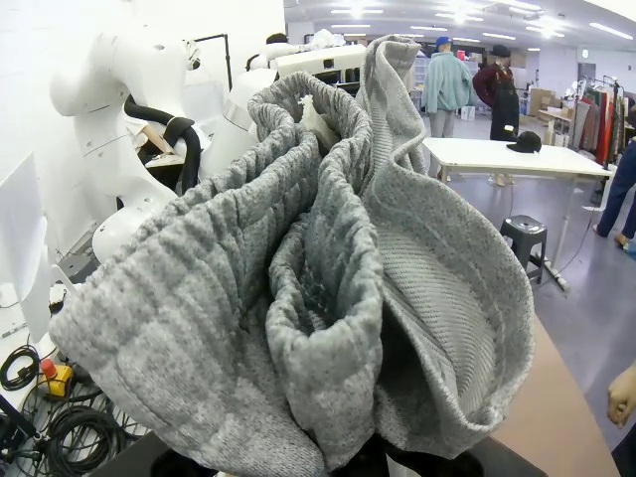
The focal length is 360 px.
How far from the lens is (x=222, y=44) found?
2.157 m

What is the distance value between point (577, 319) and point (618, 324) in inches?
12.91

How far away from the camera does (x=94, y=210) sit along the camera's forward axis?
322.5 cm

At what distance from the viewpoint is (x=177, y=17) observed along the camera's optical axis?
9.284 feet

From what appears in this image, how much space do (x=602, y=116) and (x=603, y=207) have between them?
1.539m

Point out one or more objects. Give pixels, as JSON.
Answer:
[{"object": "ribbed waistband cloth", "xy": [319, 299]}]

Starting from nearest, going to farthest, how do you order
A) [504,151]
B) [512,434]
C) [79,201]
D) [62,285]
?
1. [512,434]
2. [62,285]
3. [504,151]
4. [79,201]

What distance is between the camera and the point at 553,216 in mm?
3014

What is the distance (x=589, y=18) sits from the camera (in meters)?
3.317

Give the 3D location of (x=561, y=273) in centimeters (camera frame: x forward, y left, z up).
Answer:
(222.6, -178.8, -18.8)

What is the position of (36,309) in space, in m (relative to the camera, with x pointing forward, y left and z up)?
(0.632, 0.644, -0.140)

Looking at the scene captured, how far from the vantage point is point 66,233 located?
2.661 meters

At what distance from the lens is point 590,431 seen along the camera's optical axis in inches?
15.86

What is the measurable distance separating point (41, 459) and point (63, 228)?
2.804 meters

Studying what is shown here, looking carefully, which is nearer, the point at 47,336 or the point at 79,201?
the point at 47,336

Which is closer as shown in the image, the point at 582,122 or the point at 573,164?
the point at 573,164

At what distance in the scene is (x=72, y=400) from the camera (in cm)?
63.9

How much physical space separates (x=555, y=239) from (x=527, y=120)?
11.752 feet
